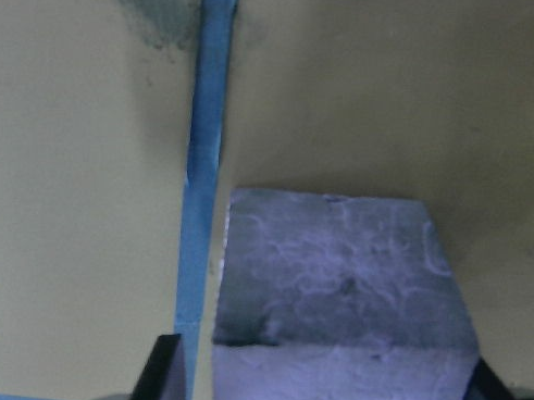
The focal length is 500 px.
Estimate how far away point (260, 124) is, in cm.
14.8
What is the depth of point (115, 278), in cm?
18.0
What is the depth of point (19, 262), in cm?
17.6
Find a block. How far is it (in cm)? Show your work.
Pixel: (345, 333)
Endpoints: (218, 310), (466, 310)
Size in pixels = 466 - 218 = 248 px
Actual size ≈ 6.0 cm
Distance = focal length · actual size / size in pixels = 500 · 6.0 / 248 = 12.1 cm
